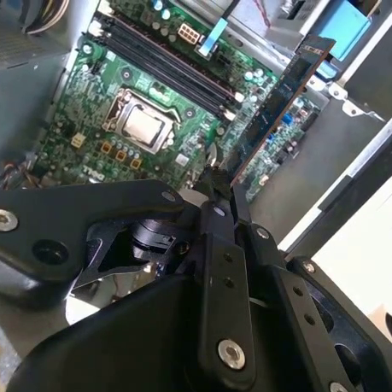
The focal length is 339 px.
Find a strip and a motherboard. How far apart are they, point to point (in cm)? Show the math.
Strip: pixel (279, 97), depth ≈ 14.9 cm
Motherboard: pixel (92, 112), depth ≈ 36.5 cm
Gap across the image ≈ 16.7 cm
Depth gap = 36.5 - 14.9 = 21.6 cm
Total distance = √(gap across the image² + depth gap²) = √(16.7² + 21.6²) = 27.3 cm
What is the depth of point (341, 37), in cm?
20.1
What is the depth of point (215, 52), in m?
0.332
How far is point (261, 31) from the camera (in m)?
0.340
